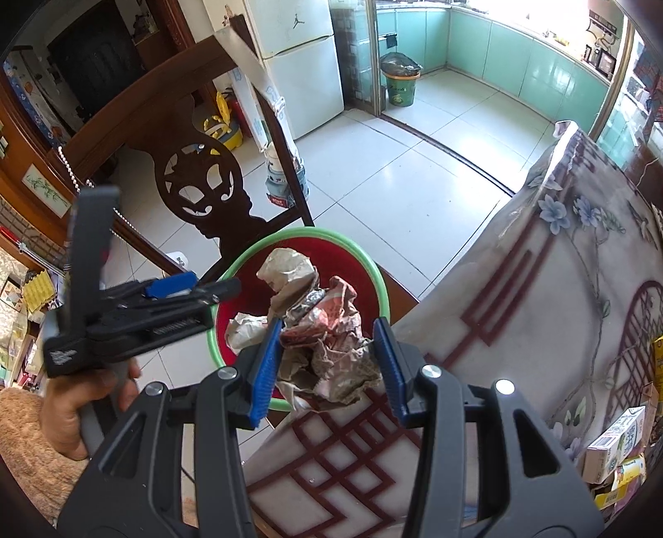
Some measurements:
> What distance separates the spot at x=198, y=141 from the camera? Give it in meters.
Around 0.380m
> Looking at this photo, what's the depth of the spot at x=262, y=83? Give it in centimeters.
Around 35.7cm
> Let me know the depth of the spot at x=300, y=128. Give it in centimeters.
Around 145.8cm
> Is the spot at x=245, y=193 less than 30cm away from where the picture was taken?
No
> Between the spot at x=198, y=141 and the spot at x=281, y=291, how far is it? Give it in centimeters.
Around 40.0cm
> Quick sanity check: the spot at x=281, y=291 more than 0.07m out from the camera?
Yes
